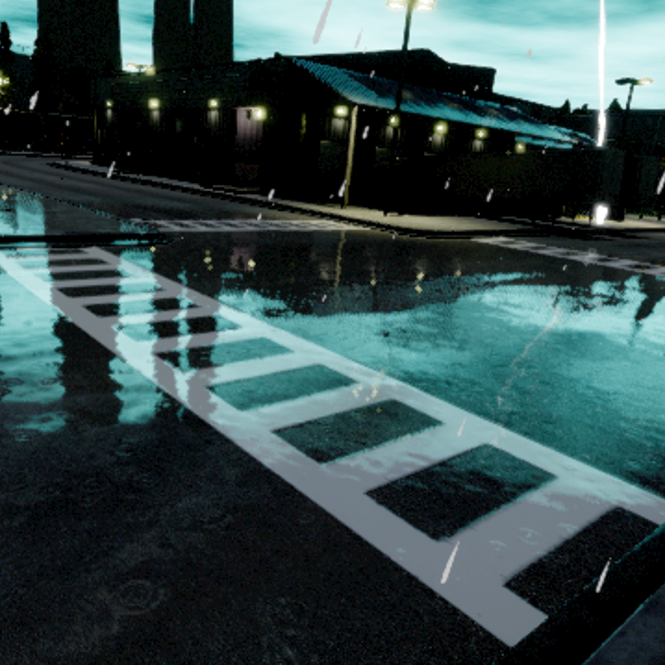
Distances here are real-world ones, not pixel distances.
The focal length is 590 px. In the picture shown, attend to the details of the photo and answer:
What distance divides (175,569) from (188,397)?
301cm

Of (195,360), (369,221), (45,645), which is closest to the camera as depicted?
(45,645)

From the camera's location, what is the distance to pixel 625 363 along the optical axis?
9.88 m

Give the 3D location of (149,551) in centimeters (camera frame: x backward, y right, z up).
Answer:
(-420, -132, -156)

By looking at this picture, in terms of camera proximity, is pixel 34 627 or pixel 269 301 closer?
pixel 34 627

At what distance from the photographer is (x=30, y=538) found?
420cm

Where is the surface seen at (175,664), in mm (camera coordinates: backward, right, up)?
(-3298, -890, -1860)

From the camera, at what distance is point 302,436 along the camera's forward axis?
20.3ft

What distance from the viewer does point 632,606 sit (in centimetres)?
405

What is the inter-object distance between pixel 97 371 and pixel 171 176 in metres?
42.1

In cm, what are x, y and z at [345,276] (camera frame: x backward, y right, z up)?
(-1496, 30, 141)

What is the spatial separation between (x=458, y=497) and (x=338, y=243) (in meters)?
16.2

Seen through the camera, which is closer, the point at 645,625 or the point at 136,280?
the point at 645,625

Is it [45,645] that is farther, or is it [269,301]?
[269,301]

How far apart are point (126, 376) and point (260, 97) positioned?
32788 millimetres

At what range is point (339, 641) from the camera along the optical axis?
358cm

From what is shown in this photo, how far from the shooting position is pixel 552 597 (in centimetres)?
417

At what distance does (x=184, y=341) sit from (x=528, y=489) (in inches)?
210

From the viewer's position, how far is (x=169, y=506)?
4.74 m

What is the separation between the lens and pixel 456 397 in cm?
768

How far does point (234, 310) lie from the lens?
35.5 ft

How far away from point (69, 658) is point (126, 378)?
4.27 metres

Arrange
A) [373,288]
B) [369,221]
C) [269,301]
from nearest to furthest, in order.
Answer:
1. [269,301]
2. [373,288]
3. [369,221]
